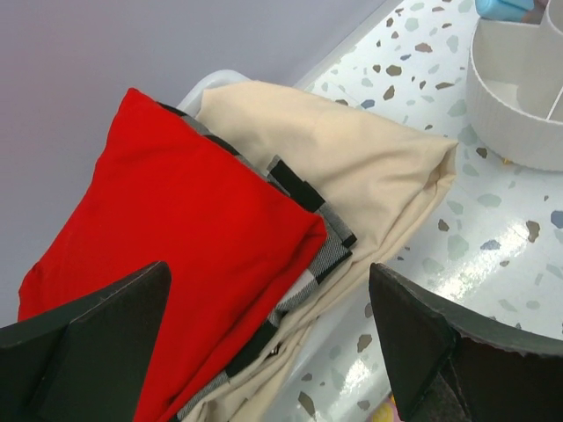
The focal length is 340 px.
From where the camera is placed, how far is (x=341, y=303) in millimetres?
230

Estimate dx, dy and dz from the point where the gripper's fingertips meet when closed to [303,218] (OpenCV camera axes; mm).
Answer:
(18, -22, 61)

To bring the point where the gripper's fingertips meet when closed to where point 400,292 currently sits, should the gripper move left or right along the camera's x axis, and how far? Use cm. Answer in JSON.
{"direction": "right", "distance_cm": 4.5}

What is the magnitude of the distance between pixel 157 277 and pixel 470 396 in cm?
10.9

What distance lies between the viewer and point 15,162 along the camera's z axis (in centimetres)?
33.6

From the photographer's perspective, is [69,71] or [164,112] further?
[69,71]

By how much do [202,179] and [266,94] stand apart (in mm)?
107

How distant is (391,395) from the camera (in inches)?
10.55

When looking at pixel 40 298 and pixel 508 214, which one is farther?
pixel 40 298

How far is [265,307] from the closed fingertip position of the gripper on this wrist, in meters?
0.063

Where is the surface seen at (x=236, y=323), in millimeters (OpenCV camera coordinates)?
(-31, 68, 210)

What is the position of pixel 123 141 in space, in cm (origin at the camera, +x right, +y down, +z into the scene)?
(-13.6, -6.1, 28.4)

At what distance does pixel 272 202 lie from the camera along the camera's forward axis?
0.219 metres

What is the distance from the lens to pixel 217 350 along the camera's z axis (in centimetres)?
20.7

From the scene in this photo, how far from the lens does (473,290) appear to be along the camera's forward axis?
29.5 cm

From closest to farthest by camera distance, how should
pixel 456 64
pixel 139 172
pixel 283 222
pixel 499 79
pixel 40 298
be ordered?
pixel 283 222, pixel 139 172, pixel 499 79, pixel 40 298, pixel 456 64

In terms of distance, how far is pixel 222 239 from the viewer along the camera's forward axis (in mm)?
216

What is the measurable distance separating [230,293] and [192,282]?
1.16 inches

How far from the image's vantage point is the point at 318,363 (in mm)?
326

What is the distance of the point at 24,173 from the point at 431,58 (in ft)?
1.490

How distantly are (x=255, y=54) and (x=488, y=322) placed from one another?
1.300ft

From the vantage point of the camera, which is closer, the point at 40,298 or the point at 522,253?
the point at 522,253

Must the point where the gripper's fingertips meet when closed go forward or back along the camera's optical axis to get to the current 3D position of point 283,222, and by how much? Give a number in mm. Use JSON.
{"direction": "forward", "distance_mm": 60}

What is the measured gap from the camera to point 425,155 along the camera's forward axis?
218mm

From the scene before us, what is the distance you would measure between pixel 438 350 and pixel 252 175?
174mm

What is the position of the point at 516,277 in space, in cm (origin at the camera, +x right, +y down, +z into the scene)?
(19.4, 5.4, 28.6)

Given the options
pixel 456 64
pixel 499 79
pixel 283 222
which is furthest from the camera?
pixel 456 64
